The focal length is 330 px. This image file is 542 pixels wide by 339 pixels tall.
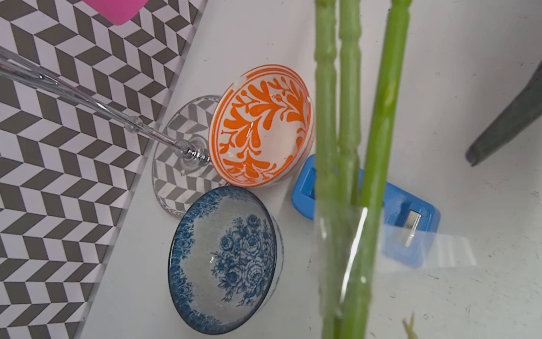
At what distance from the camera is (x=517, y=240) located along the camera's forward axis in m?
0.227

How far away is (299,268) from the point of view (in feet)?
1.047

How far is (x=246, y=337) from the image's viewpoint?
0.332 metres

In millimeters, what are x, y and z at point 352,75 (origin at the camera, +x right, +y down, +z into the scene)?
(17, -18, 66)

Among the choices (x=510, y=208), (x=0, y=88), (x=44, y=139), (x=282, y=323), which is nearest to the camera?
(x=510, y=208)

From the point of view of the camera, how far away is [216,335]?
0.352m

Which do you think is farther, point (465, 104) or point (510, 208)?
point (465, 104)

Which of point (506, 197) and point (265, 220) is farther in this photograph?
point (265, 220)

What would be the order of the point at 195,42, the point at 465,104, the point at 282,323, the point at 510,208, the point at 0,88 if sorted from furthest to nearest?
1. the point at 195,42
2. the point at 0,88
3. the point at 282,323
4. the point at 465,104
5. the point at 510,208

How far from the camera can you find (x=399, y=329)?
0.258 m

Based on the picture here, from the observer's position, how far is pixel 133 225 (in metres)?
0.468

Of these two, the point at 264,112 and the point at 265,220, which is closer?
the point at 265,220

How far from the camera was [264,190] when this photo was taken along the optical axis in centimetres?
36.6

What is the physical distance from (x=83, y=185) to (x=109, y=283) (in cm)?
12.3

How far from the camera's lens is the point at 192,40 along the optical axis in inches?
21.13

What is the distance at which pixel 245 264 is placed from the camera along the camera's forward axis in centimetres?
34.0

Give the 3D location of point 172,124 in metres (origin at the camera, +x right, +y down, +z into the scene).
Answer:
(-0.119, -0.052, 0.441)

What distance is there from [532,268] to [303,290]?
187mm

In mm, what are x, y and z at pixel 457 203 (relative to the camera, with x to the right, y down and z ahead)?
(154, 26, 255)

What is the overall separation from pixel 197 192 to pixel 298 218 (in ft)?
0.429

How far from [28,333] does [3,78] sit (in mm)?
285

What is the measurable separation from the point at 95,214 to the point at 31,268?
0.084 metres

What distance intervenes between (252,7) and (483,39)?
287mm
